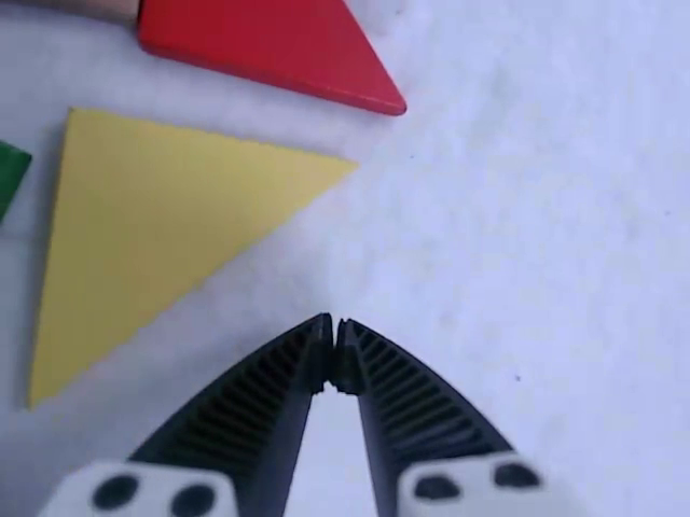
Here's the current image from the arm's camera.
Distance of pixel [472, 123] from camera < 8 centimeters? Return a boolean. False
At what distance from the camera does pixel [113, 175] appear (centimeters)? About 11 centimeters.
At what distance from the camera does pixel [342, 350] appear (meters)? About 0.11 meters.
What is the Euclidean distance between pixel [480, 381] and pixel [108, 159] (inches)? About 4 inches.
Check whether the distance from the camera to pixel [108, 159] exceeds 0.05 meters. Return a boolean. True
